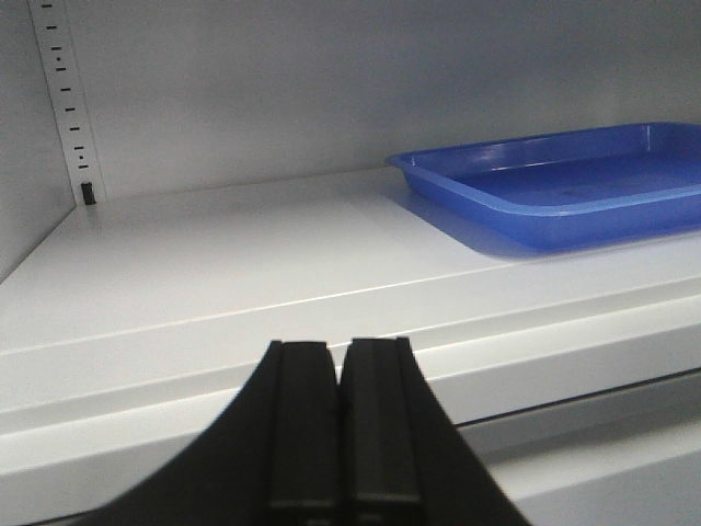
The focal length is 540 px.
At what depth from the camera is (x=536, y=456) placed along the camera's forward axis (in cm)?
25.2

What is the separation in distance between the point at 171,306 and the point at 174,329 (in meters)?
0.031

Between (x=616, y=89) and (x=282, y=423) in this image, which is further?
(x=616, y=89)

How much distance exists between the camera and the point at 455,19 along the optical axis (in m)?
0.621

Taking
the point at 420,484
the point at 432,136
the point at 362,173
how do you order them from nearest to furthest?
the point at 420,484, the point at 362,173, the point at 432,136

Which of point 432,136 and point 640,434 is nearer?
point 640,434

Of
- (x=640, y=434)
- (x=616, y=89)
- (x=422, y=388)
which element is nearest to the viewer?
(x=422, y=388)

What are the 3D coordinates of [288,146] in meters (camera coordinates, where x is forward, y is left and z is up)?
(0.615, 0.056, 0.106)

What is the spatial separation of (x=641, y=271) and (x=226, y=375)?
0.223 metres

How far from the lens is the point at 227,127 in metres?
0.593

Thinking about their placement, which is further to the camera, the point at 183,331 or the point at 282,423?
the point at 183,331

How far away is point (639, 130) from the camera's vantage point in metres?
0.583

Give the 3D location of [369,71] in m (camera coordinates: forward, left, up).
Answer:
(0.615, -0.036, 0.190)

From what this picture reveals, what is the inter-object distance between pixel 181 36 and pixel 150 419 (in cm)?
45.1

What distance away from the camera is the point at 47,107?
1.731 ft

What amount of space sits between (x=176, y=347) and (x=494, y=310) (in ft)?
0.499

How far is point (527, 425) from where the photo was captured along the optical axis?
24.1 cm

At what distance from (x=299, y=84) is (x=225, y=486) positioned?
56.8 centimetres

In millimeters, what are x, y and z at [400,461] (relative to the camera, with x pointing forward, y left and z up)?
(77, -9, -32)

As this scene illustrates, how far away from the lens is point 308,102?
1.992ft

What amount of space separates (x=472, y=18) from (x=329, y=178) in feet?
0.818

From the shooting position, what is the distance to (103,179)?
1.885 ft

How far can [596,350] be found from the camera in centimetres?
23.8
